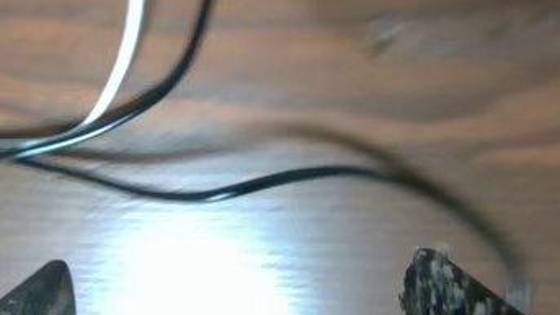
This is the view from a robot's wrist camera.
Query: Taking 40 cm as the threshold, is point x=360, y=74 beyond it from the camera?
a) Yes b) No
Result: b
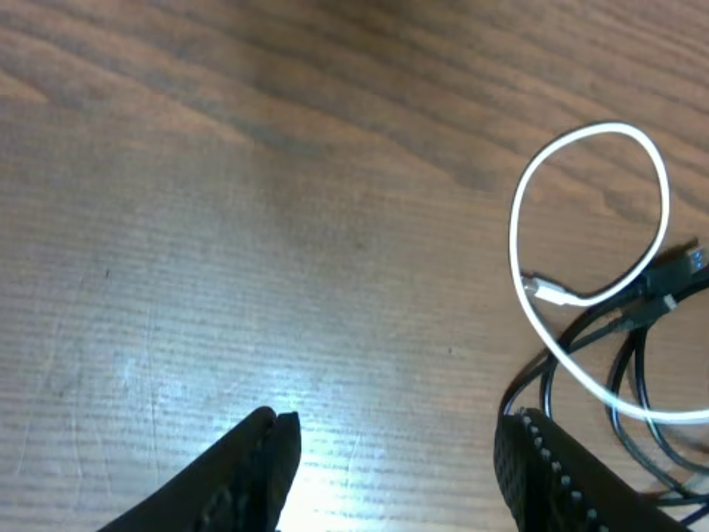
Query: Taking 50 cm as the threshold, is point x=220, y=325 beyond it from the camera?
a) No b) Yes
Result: a
